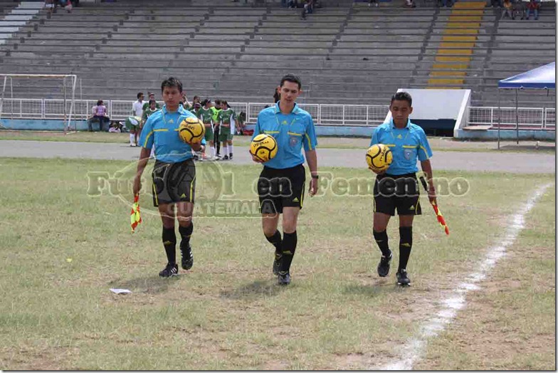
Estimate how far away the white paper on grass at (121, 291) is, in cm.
802.3
